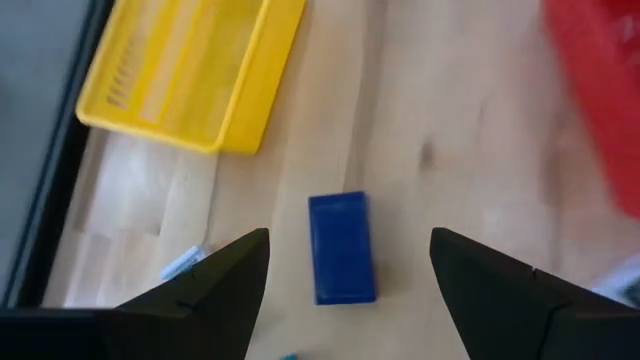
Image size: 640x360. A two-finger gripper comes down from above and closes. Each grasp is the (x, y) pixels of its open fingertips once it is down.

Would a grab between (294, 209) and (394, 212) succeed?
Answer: Yes

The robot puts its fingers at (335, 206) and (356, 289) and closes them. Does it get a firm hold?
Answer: No

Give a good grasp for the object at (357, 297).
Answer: [[300, 250], [393, 243]]

